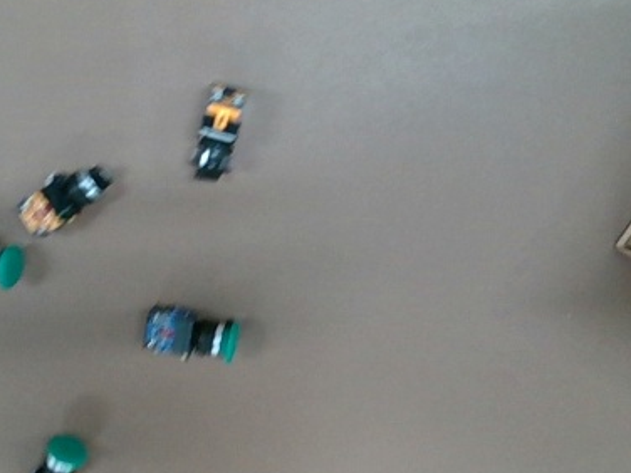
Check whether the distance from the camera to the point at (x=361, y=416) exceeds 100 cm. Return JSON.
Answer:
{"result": false}
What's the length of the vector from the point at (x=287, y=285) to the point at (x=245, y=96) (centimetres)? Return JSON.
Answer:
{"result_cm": 16.4}
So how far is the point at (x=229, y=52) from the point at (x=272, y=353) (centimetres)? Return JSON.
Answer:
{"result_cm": 26.0}
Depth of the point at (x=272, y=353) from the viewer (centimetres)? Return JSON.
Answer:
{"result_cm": 57.9}
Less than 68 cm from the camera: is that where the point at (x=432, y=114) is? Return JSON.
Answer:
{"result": true}
